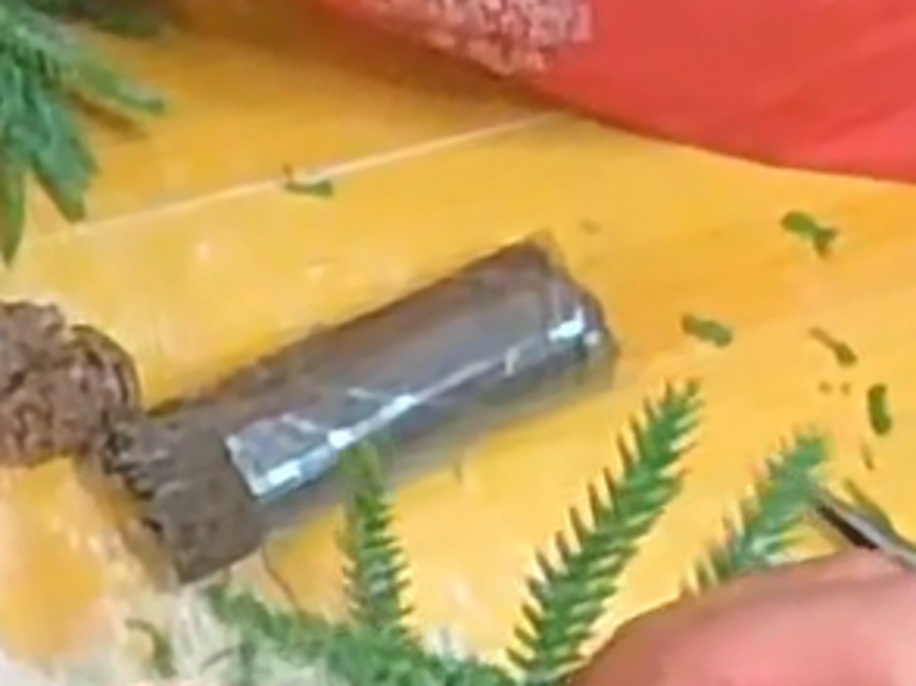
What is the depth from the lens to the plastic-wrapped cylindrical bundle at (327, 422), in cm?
42.2
